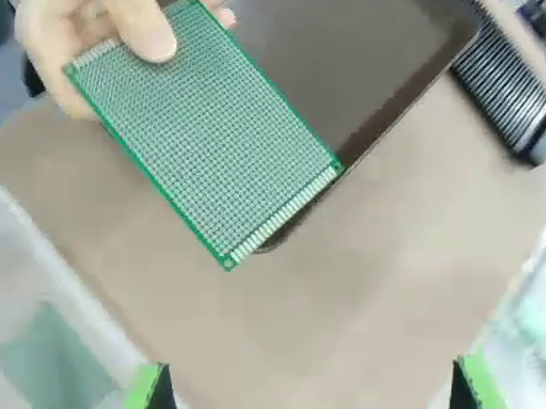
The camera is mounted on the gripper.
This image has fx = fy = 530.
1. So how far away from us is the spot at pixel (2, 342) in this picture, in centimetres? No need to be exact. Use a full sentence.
The z-distance from the camera to the spot at pixel (2, 342) is 46 centimetres.
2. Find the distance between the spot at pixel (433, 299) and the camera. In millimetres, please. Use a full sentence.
The camera sees the spot at pixel (433, 299) at a depth of 676 millimetres.
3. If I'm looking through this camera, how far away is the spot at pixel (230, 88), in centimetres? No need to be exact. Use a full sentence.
Looking through the camera, the spot at pixel (230, 88) is about 28 centimetres away.
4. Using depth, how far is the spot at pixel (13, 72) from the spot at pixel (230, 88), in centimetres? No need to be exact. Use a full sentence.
The Euclidean distance from the spot at pixel (13, 72) to the spot at pixel (230, 88) measures 134 centimetres.
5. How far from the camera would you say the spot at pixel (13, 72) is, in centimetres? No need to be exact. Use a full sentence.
The spot at pixel (13, 72) has a depth from the camera of 136 centimetres.
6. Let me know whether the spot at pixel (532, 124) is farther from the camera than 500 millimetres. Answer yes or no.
yes
